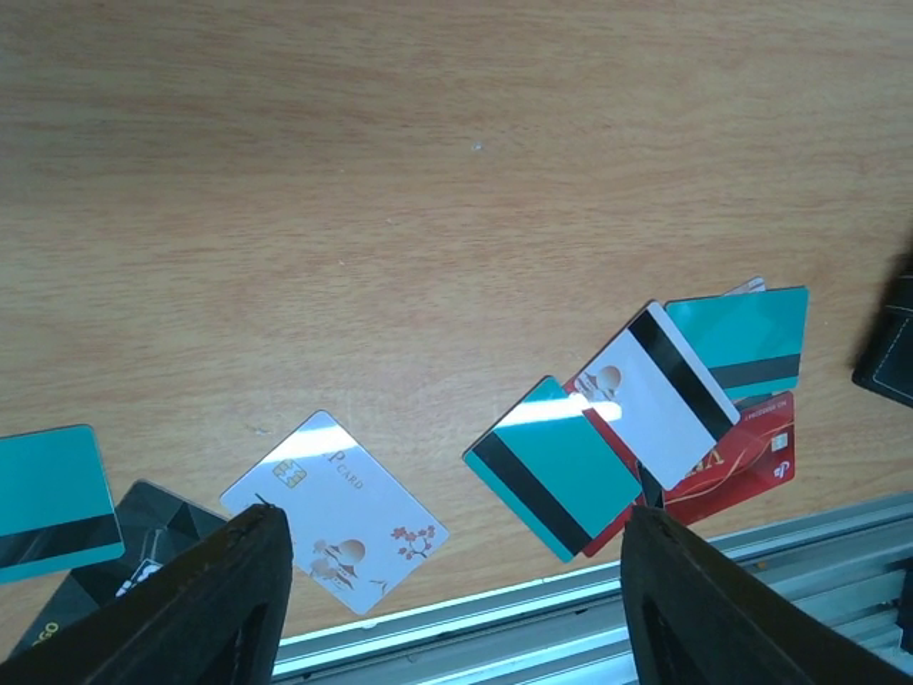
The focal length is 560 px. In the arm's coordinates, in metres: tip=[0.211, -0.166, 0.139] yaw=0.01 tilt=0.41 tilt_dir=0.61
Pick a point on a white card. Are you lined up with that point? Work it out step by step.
White card: pixel (363, 534)
Going straight down, the gripper lands at: (344, 352)
Offset right in the image ≈ 0.005 m
Offset up in the image ≈ -0.081 m
Image right, in the arm's axes = (cos(yaw), sin(yaw)) = (cos(0.01), sin(0.01)) = (1.000, 0.010)
Image up, in the arm's axes = (-sin(yaw), cos(yaw)) = (-0.010, 1.000)
Move = offset right × image right + offset up × image up = 0.005 × (1.000, 0.010) + (-0.081) × (-0.010, 1.000) = (0.006, -0.081) m
Goal = tip + move = (0.211, -0.166) + (0.006, -0.081) = (0.217, -0.247) m
Distance to move = √(0.006² + (-0.081)²) = 0.081 m
Lined up (within 0.02 m)? 0.081 ≥ 0.02, so no
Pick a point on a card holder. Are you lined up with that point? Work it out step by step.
Card holder: pixel (882, 371)
Going straight down, the gripper lands at: (344, 352)
Offset right in the image ≈ 0.274 m
Offset up in the image ≈ -0.026 m
Image right, in the arm's axes = (cos(yaw), sin(yaw)) = (cos(0.01), sin(0.01)) = (1.000, 0.010)
Image up, in the arm's axes = (-sin(yaw), cos(yaw)) = (-0.010, 1.000)
Move = offset right × image right + offset up × image up = 0.274 × (1.000, 0.010) + (-0.026) × (-0.010, 1.000) = (0.274, -0.023) m
Goal = tip + move = (0.211, -0.166) + (0.274, -0.023) = (0.485, -0.189) m
Distance to move = √(0.274² + (-0.023)²) = 0.275 m
Lined up (within 0.02 m)? 0.275 ≥ 0.02, so no
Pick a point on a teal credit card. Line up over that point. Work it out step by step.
Teal credit card: pixel (59, 521)
Going straight down, the gripper lands at: (344, 352)
Offset right in the image ≈ -0.104 m
Offset up in the image ≈ -0.057 m
Image right, in the arm's axes = (cos(yaw), sin(yaw)) = (cos(0.01), sin(0.01)) = (1.000, 0.010)
Image up, in the arm's axes = (-sin(yaw), cos(yaw)) = (-0.010, 1.000)
Move = offset right × image right + offset up × image up = -0.104 × (1.000, 0.010) + (-0.057) × (-0.010, 1.000) = (-0.103, -0.058) m
Goal = tip + move = (0.211, -0.166) + (-0.103, -0.058) = (0.108, -0.224) m
Distance to move = √((-0.103)² + (-0.058)²) = 0.118 m
Lined up before moving (within 0.02 m)? 0.118 ≥ 0.02, so no
